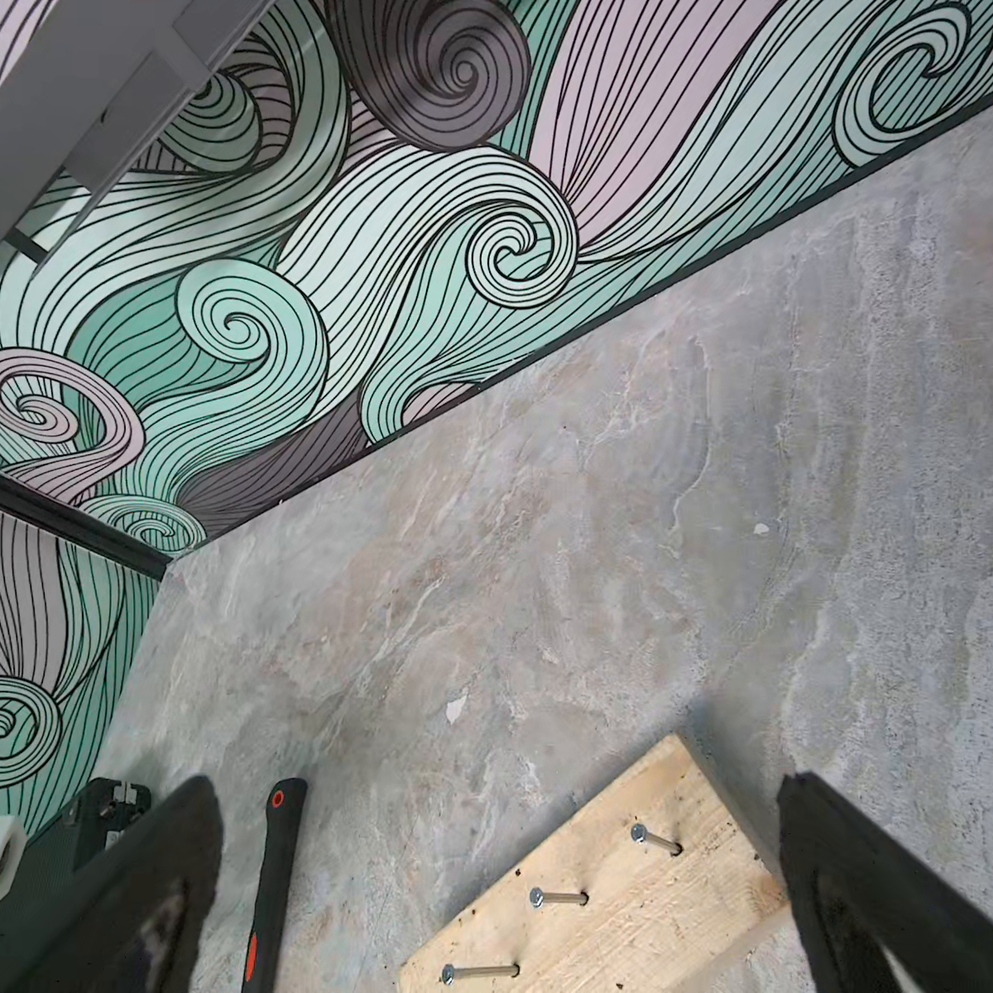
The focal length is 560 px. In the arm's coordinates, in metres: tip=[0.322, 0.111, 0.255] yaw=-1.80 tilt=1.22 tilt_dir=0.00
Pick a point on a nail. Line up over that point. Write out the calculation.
Nail: at (543, 898)
Where the gripper would land: (766, 915)
Gap right in the picture ≈ -0.101 m
Gap up in the picture ≈ 0.010 m
Picture right, in the arm's axes = (cos(yaw), sin(yaw)) = (cos(-1.80), sin(-1.80)) = (-0.227, -0.974)
Picture up, in the arm's axes = (-sin(yaw), cos(yaw)) = (0.974, -0.227)
Move = gap right × picture right + gap up × picture up = -0.101 × (-0.227, -0.974) + 0.010 × (0.974, -0.227) = (0.033, 0.096) m
Goal = tip + move = (0.322, 0.111) + (0.033, 0.096) = (0.355, 0.207) m
Distance to move = √(0.033² + 0.096²) = 0.102 m
Lined up already (within 0.02 m)? 0.102 ≥ 0.02, so no
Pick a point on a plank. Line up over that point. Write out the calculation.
Plank: at (669, 912)
Where the gripper would land: (766, 915)
Gap right in the picture ≈ -0.041 m
Gap up in the picture ≈ 0.003 m
Picture right, in the arm's axes = (cos(yaw), sin(yaw)) = (cos(-1.80), sin(-1.80)) = (-0.227, -0.974)
Picture up, in the arm's axes = (-sin(yaw), cos(yaw)) = (0.974, -0.227)
Move = gap right × picture right + gap up × picture up = -0.041 × (-0.227, -0.974) + 0.003 × (0.974, -0.227) = (0.012, 0.039) m
Goal = tip + move = (0.322, 0.111) + (0.012, 0.039) = (0.334, 0.150) m
Distance to move = √(0.012² + 0.039²) = 0.041 m
Lined up already (within 0.02 m)? 0.041 ≥ 0.02, so no
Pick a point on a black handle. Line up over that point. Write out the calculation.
Black handle: at (284, 804)
Where the gripper would land: (766, 915)
Gap right in the picture ≈ -0.349 m
Gap up in the picture ≈ 0.082 m
Picture right, in the arm's axes = (cos(yaw), sin(yaw)) = (cos(-1.80), sin(-1.80)) = (-0.227, -0.974)
Picture up, in the arm's axes = (-sin(yaw), cos(yaw)) = (0.974, -0.227)
Move = gap right × picture right + gap up × picture up = -0.349 × (-0.227, -0.974) + 0.082 × (0.974, -0.227) = (0.159, 0.321) m
Goal = tip + move = (0.322, 0.111) + (0.159, 0.321) = (0.481, 0.432) m
Distance to move = √(0.159² + 0.321²) = 0.358 m
Lined up already (within 0.02 m)? 0.358 ≥ 0.02, so no
